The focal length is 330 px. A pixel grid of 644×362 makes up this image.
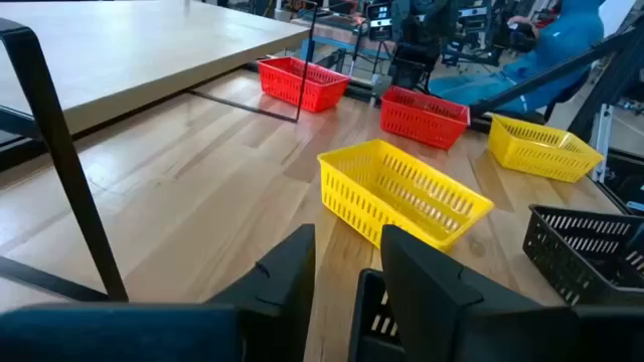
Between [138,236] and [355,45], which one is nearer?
[138,236]

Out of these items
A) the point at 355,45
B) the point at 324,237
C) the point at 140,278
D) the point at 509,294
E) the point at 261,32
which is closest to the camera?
the point at 509,294

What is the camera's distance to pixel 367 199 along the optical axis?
0.305 meters

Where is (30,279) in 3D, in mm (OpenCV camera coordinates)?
(-206, 67, 226)

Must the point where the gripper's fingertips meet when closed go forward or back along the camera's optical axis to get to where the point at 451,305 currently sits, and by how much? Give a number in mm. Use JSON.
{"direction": "back", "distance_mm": 48}

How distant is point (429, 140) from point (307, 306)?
0.527m

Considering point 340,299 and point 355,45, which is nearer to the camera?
point 340,299

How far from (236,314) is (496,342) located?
4.0 cm

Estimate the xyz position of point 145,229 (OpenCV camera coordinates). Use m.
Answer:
(-0.157, 0.040, 0.285)

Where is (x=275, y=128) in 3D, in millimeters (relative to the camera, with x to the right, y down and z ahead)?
(-77, -87, 508)

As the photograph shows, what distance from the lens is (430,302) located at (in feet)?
0.233

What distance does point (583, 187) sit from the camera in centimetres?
54.1

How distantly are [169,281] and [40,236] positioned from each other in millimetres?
114

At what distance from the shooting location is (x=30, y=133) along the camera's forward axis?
5.24 inches

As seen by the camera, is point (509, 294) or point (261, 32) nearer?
point (509, 294)

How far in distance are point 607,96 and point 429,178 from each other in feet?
1.646

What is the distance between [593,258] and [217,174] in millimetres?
447

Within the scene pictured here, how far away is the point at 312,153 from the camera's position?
0.463m

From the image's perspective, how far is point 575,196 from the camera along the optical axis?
0.509 metres

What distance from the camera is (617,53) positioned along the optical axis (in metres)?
0.575

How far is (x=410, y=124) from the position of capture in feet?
1.834

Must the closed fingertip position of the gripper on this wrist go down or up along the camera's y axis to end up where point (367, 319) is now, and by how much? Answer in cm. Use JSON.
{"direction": "down", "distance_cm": 7.6}

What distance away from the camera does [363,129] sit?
0.573 m

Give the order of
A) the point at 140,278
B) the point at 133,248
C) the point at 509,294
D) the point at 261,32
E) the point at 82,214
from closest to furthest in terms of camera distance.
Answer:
the point at 509,294, the point at 82,214, the point at 140,278, the point at 133,248, the point at 261,32

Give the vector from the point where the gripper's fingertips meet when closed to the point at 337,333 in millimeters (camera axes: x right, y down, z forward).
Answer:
(0, 90, 127)

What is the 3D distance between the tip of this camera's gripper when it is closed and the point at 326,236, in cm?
21.4

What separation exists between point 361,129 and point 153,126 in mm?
325
